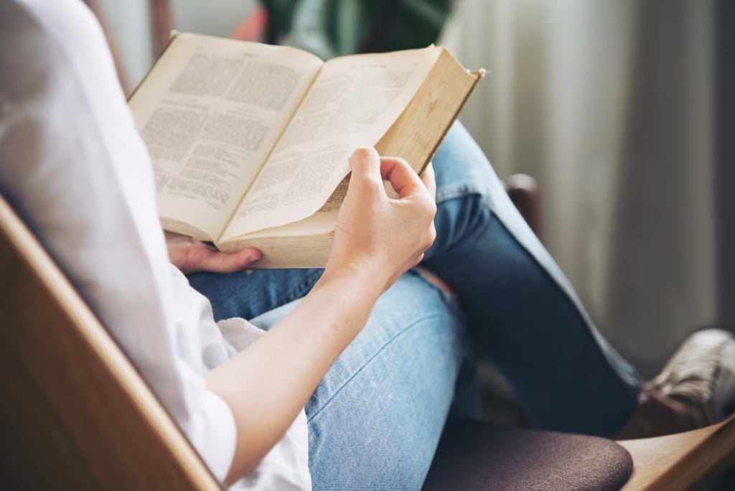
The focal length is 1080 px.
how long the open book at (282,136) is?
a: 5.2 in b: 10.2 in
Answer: b
